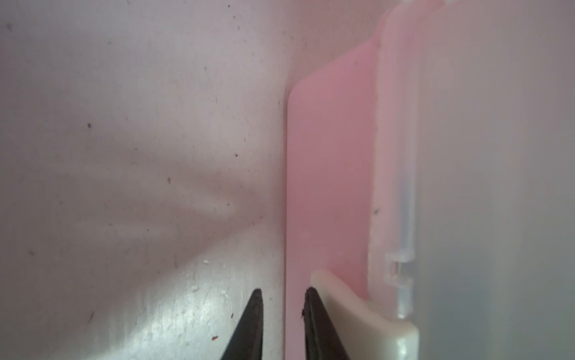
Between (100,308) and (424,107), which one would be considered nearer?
(424,107)

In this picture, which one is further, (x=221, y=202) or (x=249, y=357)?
(x=221, y=202)

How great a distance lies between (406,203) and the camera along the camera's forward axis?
0.07 m

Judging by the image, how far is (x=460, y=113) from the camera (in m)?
0.06

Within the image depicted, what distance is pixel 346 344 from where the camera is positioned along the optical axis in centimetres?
8.2

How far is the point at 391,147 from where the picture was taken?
6.9 centimetres

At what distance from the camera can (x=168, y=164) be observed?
0.332 ft

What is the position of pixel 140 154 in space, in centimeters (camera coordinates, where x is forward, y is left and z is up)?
(9.4, 6.4, 1.1)

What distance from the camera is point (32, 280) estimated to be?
0.08 m

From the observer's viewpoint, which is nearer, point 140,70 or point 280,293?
point 140,70

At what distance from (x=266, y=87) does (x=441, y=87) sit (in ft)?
0.30

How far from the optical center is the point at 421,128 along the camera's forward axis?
6.8cm

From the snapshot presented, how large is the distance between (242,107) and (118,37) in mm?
58

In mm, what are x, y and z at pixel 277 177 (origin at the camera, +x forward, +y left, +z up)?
(140, 7, 2)

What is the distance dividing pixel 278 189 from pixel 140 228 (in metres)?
0.08

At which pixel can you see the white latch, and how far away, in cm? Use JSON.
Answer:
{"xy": [358, 312], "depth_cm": 8.1}

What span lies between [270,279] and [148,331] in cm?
6.7

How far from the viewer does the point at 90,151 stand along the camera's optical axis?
0.276 ft
